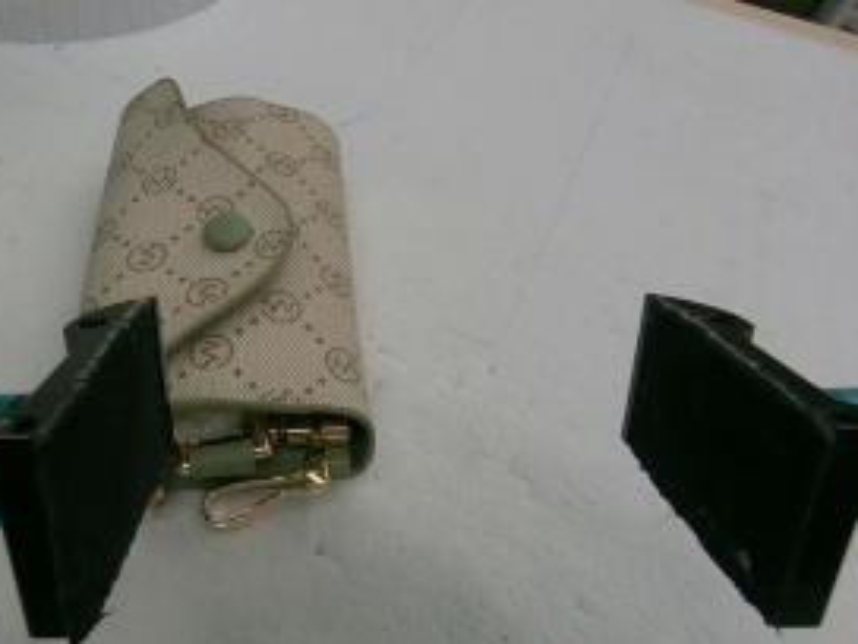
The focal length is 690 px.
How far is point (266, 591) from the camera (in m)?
0.13
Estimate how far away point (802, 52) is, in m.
0.30
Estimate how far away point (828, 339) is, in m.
0.19
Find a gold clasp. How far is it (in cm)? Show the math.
Location: (307, 481)
Edges: (207, 514), (330, 473)
Span in the image = √((330 − 207)² + (514 − 473)²) = 130 px
Physical span ≈ 2.7 cm
Depth = focal length × physical span ÷ span in the image = 690 × 2.7 ÷ 130 = 14.3 cm
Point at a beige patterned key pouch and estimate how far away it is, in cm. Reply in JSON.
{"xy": [219, 238], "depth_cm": 14.4}
